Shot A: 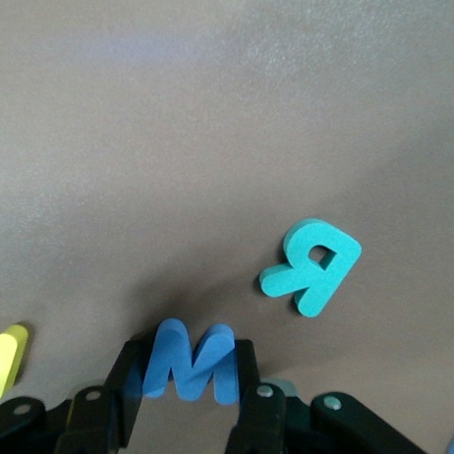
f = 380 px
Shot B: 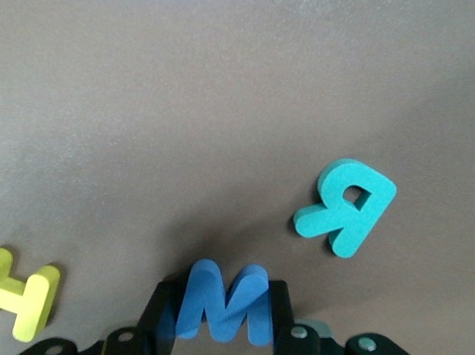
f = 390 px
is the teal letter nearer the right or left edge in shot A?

right

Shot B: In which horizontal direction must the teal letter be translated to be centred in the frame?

left

